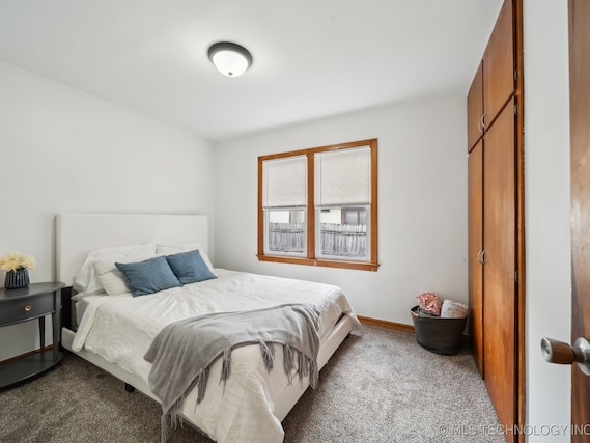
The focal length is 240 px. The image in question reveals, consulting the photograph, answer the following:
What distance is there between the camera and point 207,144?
4081 millimetres

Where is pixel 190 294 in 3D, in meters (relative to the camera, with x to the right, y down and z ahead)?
(-0.99, 0.68, 2.31)

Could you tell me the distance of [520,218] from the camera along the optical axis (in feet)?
4.15

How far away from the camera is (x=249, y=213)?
3.90 m

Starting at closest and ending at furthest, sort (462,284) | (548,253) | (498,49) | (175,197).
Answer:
(548,253)
(498,49)
(462,284)
(175,197)

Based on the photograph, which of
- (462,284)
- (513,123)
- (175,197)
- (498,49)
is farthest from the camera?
(175,197)

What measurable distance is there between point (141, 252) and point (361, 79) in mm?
2962

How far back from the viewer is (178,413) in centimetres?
138

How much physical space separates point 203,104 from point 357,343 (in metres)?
3.16

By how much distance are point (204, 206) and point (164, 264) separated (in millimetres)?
1601

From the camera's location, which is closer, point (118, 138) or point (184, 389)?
point (184, 389)

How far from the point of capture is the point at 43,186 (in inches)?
91.0

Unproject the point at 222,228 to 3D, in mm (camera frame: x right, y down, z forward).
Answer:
(-1233, 120, 4149)

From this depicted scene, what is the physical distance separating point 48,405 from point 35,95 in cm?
260

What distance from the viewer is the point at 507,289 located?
1403mm

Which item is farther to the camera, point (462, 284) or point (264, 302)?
point (462, 284)

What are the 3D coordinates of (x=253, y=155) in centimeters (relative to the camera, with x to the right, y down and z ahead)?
(-65, -104, 384)

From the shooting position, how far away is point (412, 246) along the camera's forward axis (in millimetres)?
2804

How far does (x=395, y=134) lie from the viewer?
9.47 ft

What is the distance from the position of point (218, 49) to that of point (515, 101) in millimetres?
1984

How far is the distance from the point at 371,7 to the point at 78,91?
2906mm

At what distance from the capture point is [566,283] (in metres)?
0.90

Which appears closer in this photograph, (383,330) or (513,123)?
(513,123)
